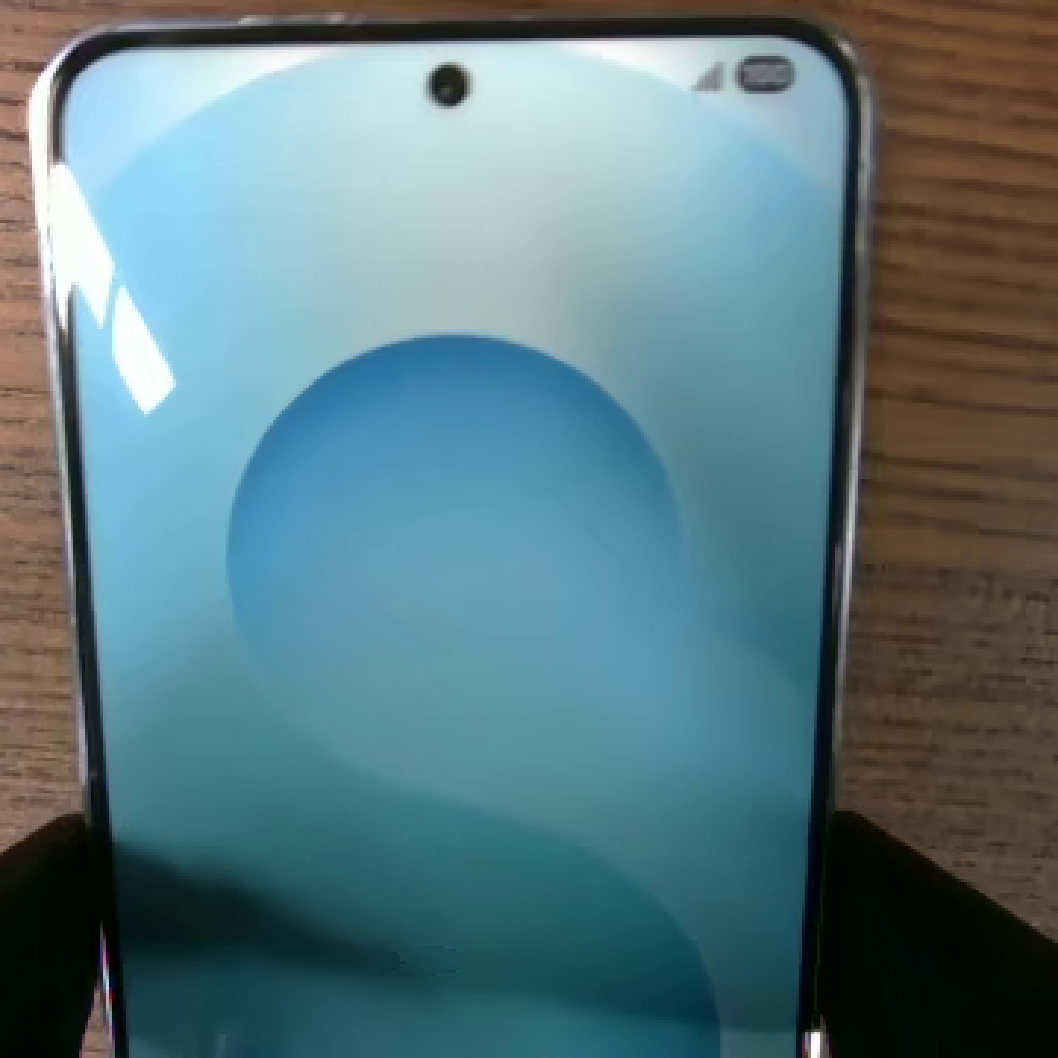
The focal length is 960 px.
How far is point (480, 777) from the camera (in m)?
0.09
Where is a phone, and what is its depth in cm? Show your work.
Position in the image: (456, 251)
Opposite edges: (69, 537), (850, 537)
Apparent size = 850 - 69 = 781 px
Physical size ~ 7.0 cm
Distance from the camera = focal length * physical size / apparent size = 960 * 7.0 / 781 = 8.6 cm
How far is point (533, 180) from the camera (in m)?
0.08
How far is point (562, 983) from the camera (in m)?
0.09
